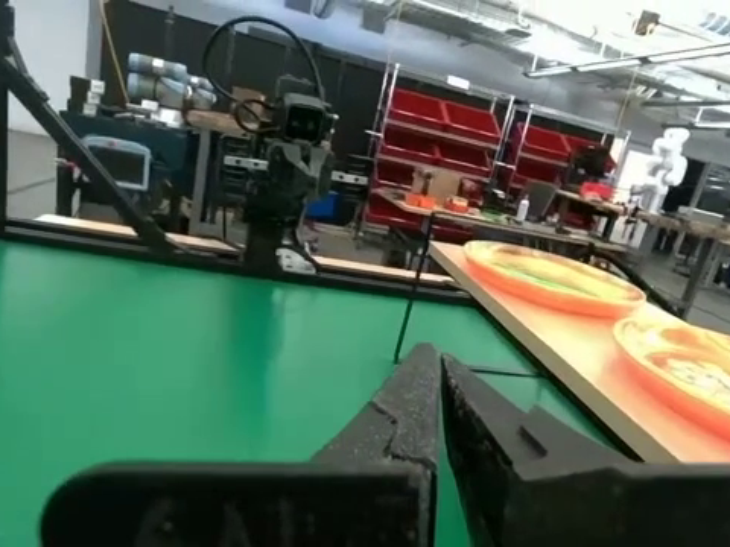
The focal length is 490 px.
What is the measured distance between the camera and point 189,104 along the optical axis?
2.551m

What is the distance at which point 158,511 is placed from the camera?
1.47 inches

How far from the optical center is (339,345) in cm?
55.7

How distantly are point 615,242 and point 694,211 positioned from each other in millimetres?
563

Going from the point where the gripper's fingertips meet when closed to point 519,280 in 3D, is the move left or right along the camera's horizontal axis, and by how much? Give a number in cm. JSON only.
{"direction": "right", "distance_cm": 9.8}

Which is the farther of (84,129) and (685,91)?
(685,91)

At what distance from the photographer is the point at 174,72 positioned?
2409 millimetres

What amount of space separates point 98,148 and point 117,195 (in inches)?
76.76

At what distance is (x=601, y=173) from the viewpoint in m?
3.984

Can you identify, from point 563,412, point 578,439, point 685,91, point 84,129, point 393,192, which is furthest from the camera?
point 685,91

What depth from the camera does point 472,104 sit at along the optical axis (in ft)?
13.814

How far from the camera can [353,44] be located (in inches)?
178.34

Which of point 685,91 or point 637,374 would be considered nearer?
point 637,374

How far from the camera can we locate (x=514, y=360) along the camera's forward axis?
24.60 inches

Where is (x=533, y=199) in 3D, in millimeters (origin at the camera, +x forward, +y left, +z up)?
(3505, -1215, 532)

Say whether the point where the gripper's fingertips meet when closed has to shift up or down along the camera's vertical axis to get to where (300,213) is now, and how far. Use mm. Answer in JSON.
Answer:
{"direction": "up", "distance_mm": 106}

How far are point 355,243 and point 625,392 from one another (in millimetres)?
3675

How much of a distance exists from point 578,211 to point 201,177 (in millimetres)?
2694

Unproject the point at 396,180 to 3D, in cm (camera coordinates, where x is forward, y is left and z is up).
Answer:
(404.4, -25.9, 76.7)

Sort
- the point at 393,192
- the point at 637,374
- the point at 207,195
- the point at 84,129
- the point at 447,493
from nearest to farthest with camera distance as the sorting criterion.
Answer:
the point at 637,374 → the point at 447,493 → the point at 84,129 → the point at 207,195 → the point at 393,192

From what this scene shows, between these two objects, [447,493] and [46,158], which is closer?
[447,493]

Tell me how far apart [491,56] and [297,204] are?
181.59 inches

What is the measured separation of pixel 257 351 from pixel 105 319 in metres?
0.155

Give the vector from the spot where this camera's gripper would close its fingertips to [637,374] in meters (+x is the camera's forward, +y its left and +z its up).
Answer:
(0.136, -0.125, -0.033)

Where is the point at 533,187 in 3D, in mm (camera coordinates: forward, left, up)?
(3527, -1223, 624)

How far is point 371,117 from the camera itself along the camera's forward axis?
13.102 ft

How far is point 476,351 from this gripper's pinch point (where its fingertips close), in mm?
540
